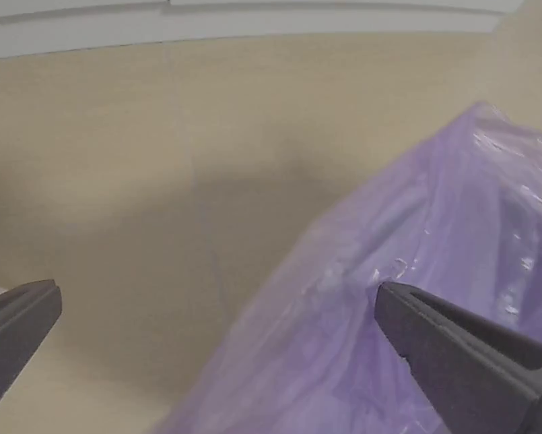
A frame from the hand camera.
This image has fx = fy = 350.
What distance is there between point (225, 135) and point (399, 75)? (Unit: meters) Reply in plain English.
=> Roughly 0.347 meters in a straight line.
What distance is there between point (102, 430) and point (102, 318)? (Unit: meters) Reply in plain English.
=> Roughly 0.110 meters in a straight line.
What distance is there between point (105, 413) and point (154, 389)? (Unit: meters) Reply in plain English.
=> Roughly 0.053 meters in a straight line.
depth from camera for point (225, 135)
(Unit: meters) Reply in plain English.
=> Maybe 0.435 meters.
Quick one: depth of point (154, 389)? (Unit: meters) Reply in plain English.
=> It's roughly 0.324 meters from the lens.
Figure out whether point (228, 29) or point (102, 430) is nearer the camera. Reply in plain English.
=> Point (102, 430), I think.
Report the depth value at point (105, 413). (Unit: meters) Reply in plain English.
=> About 0.303 meters.
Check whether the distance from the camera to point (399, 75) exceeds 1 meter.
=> No.
